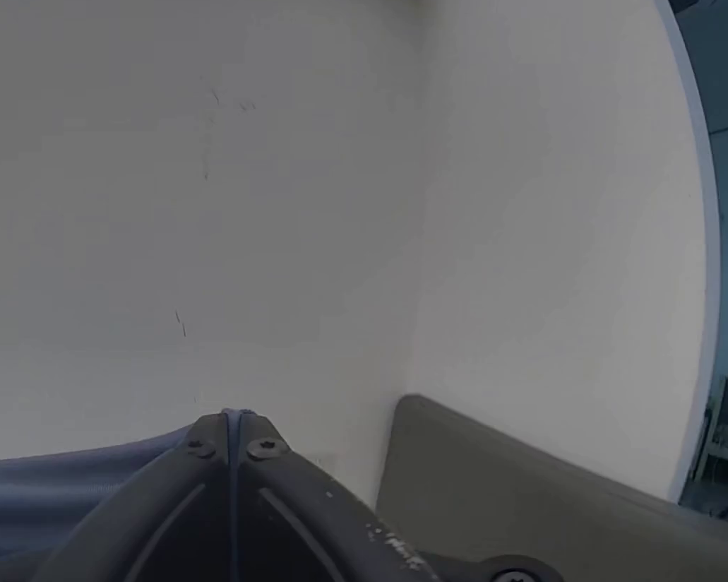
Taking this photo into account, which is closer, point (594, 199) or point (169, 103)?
point (594, 199)

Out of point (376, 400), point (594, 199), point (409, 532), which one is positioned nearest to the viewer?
point (594, 199)

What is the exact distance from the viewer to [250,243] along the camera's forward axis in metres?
0.996

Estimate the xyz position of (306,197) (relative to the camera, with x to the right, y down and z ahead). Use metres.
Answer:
(-0.151, -0.252, 1.056)

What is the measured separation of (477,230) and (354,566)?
1011 mm

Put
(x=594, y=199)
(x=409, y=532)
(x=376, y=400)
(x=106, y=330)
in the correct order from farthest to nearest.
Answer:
1. (x=376, y=400)
2. (x=409, y=532)
3. (x=106, y=330)
4. (x=594, y=199)

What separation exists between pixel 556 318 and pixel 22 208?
1254mm

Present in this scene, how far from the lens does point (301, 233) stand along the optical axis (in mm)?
1054

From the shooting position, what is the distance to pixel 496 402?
35.06 inches

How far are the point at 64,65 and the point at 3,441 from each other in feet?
3.510

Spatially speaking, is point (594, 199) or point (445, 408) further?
point (445, 408)

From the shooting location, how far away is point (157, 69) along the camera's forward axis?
859mm

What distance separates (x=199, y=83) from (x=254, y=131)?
0.205m

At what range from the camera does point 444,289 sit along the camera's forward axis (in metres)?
1.120

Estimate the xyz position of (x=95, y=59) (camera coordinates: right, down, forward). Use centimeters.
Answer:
(-68.9, -62.8, 77.8)

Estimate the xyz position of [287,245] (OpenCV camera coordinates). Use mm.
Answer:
(-201, -119, 1038)

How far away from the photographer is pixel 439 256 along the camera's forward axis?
45.32 inches

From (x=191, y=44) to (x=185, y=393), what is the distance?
962mm

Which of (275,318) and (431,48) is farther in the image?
(431,48)

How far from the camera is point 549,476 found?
655 mm

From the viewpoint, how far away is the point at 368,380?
116.0 cm

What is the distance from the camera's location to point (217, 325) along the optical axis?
0.968 m

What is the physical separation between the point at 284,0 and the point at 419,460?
1.382 metres
